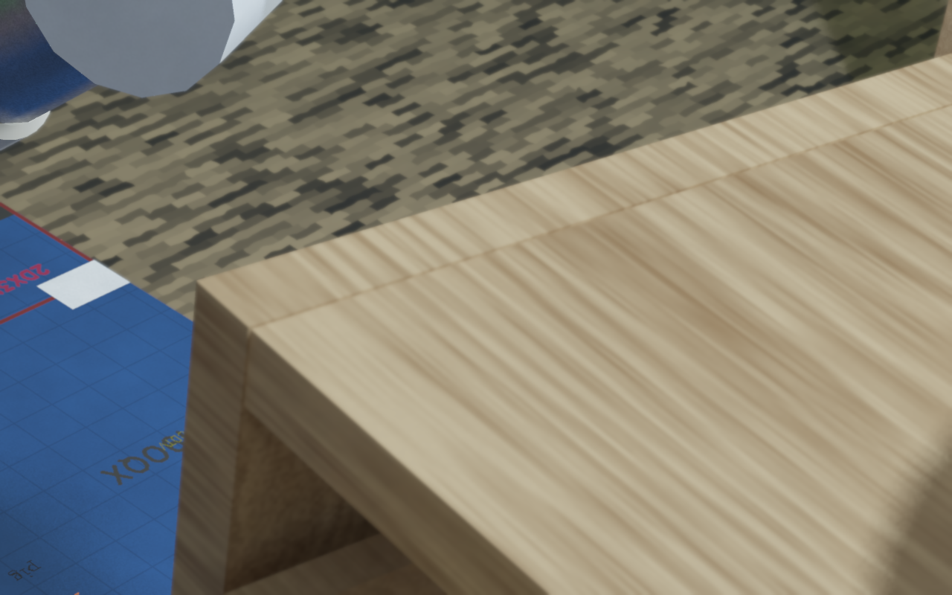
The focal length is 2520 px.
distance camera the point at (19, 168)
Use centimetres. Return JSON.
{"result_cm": 254.7}
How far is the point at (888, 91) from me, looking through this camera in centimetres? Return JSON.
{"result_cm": 43.0}
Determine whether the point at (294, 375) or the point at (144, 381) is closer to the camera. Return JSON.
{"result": "point at (294, 375)"}
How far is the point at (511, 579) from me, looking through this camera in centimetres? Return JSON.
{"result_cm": 31.3}
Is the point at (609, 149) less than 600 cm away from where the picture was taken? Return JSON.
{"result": true}
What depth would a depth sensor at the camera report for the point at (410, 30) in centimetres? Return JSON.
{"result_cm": 291.1}
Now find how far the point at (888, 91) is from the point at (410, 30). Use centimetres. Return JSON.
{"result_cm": 250.1}
